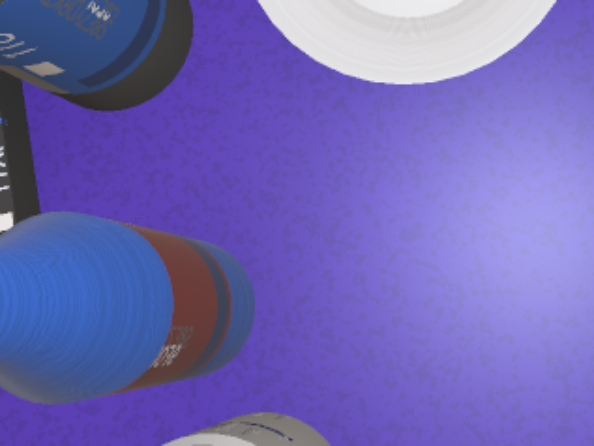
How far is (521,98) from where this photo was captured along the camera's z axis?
469 millimetres

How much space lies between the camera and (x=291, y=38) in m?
0.474

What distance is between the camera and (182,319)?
38.4cm

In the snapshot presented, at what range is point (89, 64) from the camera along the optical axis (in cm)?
43.2

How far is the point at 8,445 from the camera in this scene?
50.2 centimetres
